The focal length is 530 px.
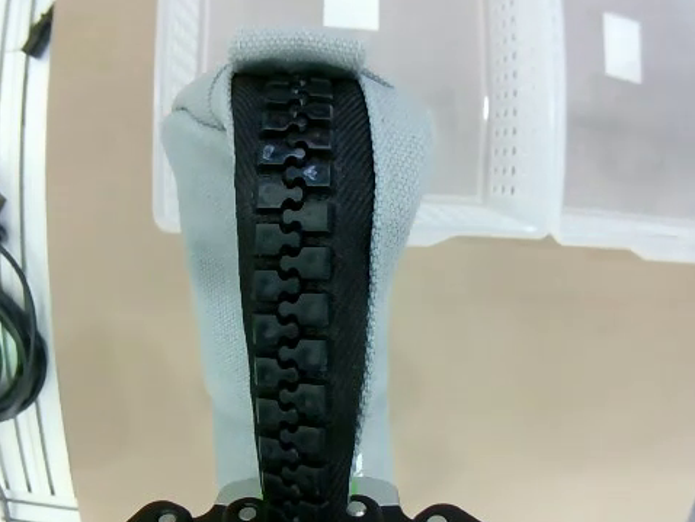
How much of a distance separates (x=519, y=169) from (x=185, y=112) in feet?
0.796

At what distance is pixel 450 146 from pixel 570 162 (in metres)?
0.094

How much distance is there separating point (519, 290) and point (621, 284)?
92 mm

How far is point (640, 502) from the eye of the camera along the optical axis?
42.0 centimetres

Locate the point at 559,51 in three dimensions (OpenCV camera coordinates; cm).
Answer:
(12.1, -12.0, 26.8)

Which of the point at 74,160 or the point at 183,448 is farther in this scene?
the point at 183,448

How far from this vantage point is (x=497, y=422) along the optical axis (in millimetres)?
381

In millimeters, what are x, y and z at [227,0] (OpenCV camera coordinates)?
(-74, -170, 308)

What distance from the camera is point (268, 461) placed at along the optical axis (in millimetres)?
88

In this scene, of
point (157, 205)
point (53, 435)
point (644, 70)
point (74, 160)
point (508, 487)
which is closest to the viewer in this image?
point (157, 205)

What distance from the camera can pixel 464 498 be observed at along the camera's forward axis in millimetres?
390

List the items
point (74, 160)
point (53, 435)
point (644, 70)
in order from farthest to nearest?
point (53, 435), point (644, 70), point (74, 160)

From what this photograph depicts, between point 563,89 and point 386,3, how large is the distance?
5.06 inches

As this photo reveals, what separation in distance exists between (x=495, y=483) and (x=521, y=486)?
0.085ft

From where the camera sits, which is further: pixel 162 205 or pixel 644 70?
pixel 644 70

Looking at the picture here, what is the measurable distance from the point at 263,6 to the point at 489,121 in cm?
16.4

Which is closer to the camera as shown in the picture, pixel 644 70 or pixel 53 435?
pixel 644 70

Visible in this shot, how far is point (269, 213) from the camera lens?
8.5 centimetres

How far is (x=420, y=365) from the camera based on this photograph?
36.5 centimetres

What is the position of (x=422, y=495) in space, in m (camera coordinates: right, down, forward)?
(0.061, 0.182, 0.384)

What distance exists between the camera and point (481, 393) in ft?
1.231

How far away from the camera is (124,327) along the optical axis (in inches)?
13.18

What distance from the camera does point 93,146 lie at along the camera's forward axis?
0.313 meters
